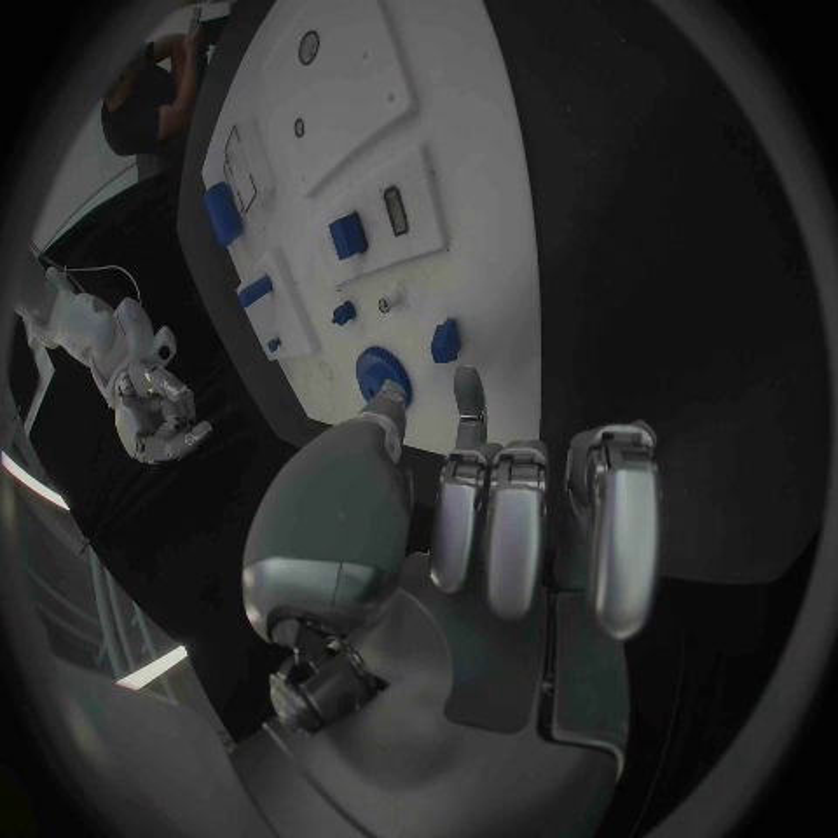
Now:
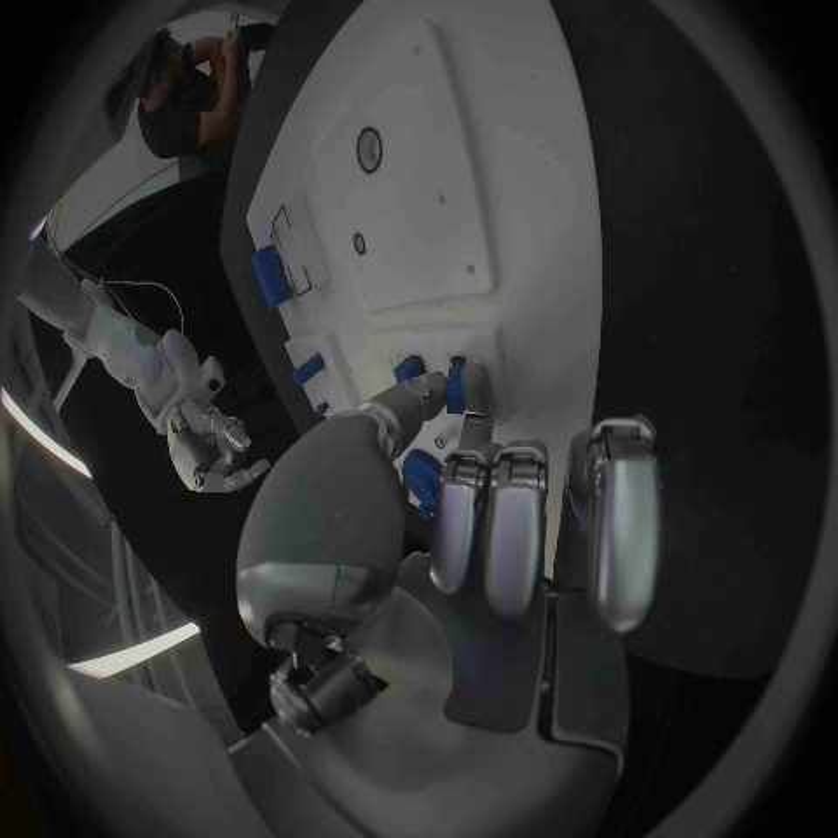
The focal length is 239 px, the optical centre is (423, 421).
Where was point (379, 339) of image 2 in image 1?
[319, 216]
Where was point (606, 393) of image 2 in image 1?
[543, 178]
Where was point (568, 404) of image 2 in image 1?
[506, 198]
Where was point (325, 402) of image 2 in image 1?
[276, 337]
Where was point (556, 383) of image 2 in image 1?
[489, 179]
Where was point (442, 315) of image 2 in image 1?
[374, 162]
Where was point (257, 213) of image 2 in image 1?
[211, 161]
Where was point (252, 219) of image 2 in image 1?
[206, 171]
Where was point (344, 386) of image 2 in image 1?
[293, 305]
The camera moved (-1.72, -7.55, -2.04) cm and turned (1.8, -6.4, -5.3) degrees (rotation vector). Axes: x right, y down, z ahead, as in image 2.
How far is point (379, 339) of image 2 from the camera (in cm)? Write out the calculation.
In image 1: (319, 216)
Lens distortion: too large to triangulate
Depth ≈ 17.8 cm
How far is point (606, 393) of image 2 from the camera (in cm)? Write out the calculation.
In image 1: (543, 178)
Lens distortion: too large to triangulate
Depth ≈ 10.1 cm
